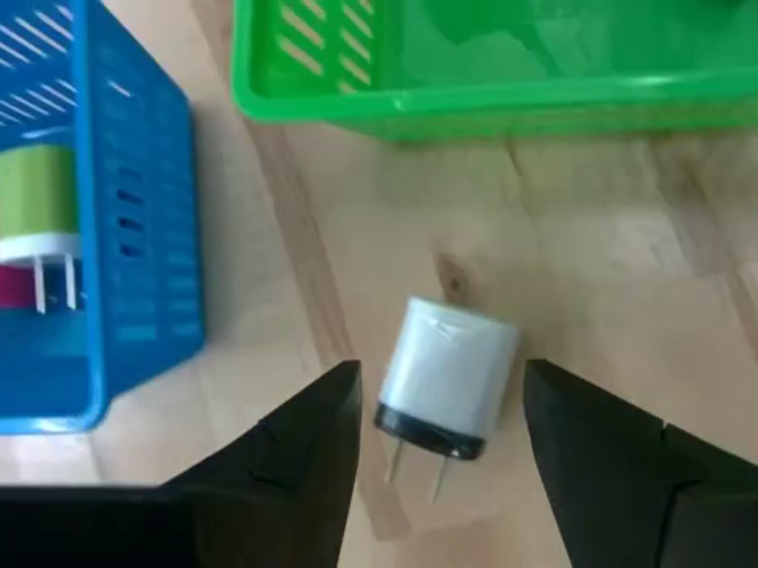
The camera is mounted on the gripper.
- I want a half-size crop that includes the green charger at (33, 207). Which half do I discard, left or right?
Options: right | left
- right
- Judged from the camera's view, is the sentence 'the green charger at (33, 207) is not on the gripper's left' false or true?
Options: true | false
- false
